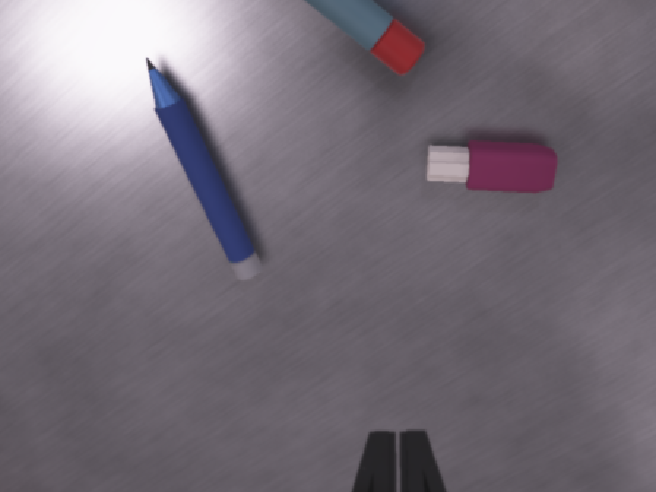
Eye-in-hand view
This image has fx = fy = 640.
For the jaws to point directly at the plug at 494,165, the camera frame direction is up.
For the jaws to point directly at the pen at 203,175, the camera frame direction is up.
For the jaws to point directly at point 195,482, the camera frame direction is down.
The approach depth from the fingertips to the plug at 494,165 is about 11.1 cm.
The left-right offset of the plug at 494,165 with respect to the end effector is 3.7 cm to the right.
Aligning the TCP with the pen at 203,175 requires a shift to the left.
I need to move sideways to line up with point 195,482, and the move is 10.0 cm to the left.
